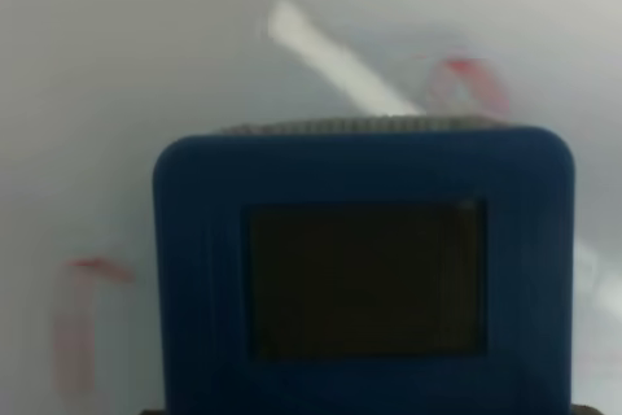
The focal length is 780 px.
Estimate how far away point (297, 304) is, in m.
0.097
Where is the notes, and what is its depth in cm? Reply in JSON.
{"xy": [468, 87], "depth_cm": 13.0}
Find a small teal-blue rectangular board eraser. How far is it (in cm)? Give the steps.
Location: (364, 352)
Edge pixels: (165, 365), (569, 362)
Size in the image = √((569 - 165)² + (365 - 362)²) = 404 px
Real size ≈ 5.1 cm
Depth = focal length × real size / size in the image = 780 × 5.1 / 404 = 9.8 cm
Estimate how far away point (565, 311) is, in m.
0.098
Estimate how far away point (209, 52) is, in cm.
12.7
